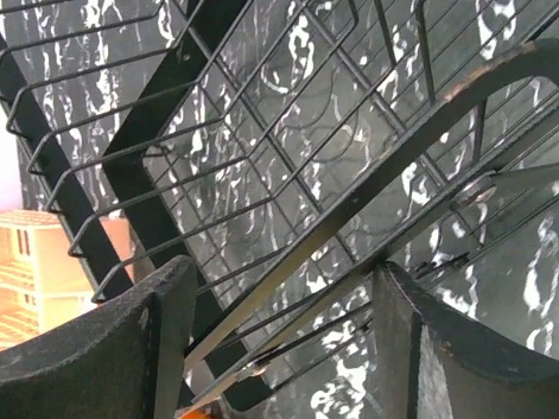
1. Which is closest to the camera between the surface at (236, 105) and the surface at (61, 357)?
The surface at (61, 357)
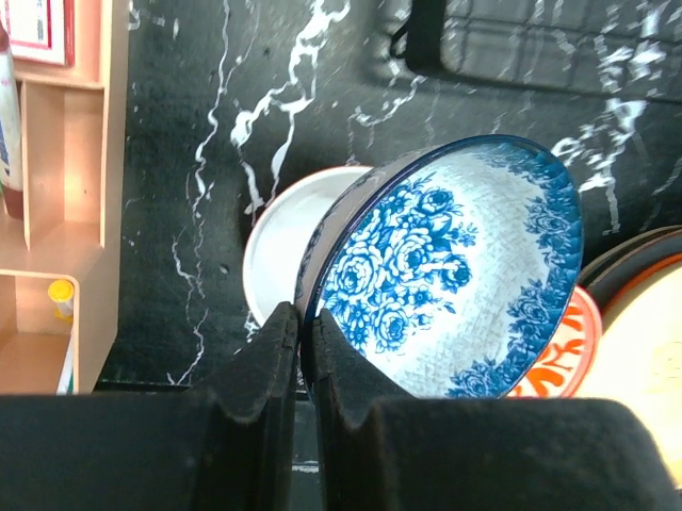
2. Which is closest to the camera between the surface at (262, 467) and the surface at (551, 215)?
The surface at (262, 467)
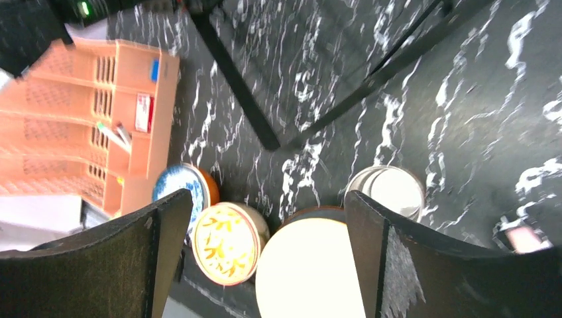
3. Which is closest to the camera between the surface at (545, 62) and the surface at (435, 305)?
The surface at (435, 305)
